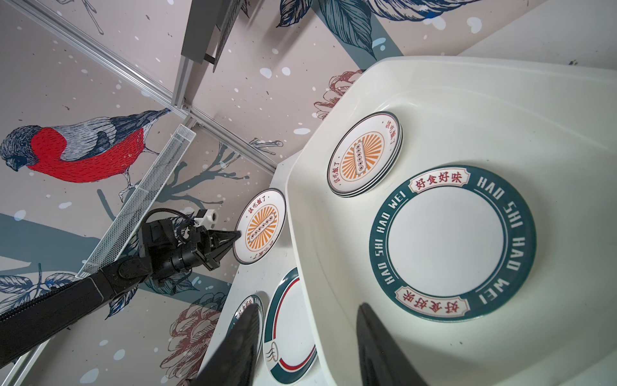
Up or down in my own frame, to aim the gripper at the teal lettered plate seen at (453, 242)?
down
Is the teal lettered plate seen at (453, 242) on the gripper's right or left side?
right
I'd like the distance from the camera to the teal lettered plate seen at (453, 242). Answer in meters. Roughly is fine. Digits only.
0.25
